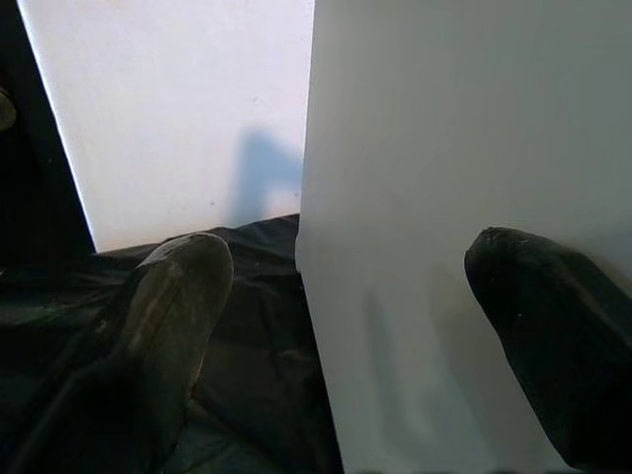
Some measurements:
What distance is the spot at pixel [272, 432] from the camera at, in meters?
That's 0.343 meters.
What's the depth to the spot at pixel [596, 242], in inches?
Around 3.4 inches.
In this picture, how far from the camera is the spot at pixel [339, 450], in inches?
The depth is 13.1 inches.
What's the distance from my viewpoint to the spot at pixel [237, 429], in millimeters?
342 millimeters or so.
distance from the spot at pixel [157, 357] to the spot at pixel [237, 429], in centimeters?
Looks like 31.8 centimeters.
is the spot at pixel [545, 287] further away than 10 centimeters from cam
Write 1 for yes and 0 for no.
0
